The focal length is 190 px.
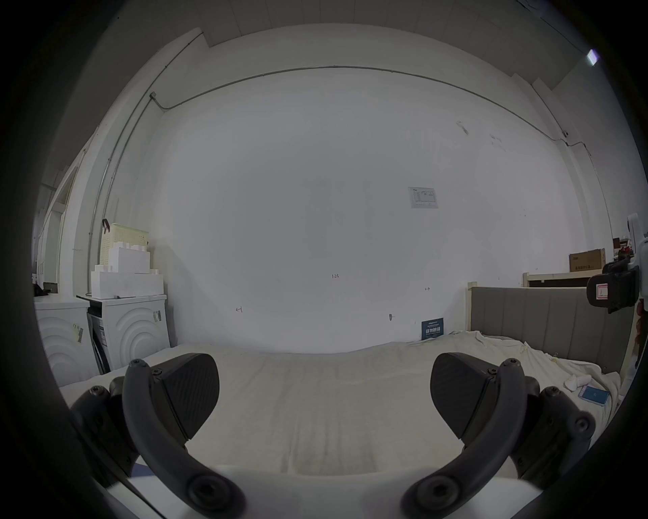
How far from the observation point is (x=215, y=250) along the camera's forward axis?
47.44 inches

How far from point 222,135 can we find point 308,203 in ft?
3.556

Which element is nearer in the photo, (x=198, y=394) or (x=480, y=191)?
(x=198, y=394)

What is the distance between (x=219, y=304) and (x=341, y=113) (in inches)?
69.54

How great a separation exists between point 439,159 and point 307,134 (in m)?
1.077

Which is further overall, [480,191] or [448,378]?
[480,191]

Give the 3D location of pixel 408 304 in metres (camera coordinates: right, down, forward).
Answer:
(0.544, 0.292, 1.147)

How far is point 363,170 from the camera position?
1236mm

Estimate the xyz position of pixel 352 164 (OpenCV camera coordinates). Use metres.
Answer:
(0.196, -0.679, 1.242)

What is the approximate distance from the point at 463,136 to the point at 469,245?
1123 millimetres

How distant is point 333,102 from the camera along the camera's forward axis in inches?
51.50

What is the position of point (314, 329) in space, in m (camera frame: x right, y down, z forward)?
(-0.062, 0.432, 1.142)

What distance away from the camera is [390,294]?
115.7 centimetres

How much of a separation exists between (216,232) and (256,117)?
107.3 cm

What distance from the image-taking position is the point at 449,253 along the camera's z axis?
117.2 cm

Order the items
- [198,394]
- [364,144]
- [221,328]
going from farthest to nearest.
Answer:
[364,144], [221,328], [198,394]

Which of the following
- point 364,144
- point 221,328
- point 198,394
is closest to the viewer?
point 198,394

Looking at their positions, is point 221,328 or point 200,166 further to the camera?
point 200,166

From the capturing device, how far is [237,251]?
1.199 m

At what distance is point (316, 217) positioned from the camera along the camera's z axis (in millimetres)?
1209

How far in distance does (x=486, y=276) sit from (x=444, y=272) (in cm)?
44.2

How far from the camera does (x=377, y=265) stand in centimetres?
117.6

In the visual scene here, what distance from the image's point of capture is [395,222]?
1.199m
